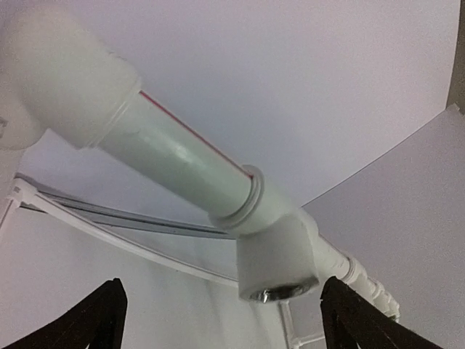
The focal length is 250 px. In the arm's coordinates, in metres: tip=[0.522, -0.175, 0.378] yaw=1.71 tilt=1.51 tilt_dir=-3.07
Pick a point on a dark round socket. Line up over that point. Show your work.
Dark round socket: pixel (280, 292)
Where the gripper would land: (35, 347)
Gap right in the image ≈ 0.027 m
Gap up in the image ≈ 0.008 m
Image right, in the arm's axes = (cos(yaw), sin(yaw)) = (cos(1.71), sin(1.71)) = (-0.139, 0.990)
Image up, in the arm's axes = (-sin(yaw), cos(yaw)) = (-0.990, -0.139)
Move = gap right · image right + gap up · image up = 0.027 · (-0.139, 0.990) + 0.008 · (-0.990, -0.139) = (-0.012, 0.026) m
Goal = tip + move = (0.522, -0.175) + (-0.012, 0.026) = (0.510, -0.149) m
Length of the move = √((-0.012)² + 0.026²) = 0.029 m
Lined up before moving (within 0.02 m)? 0.029 ≥ 0.02, so no
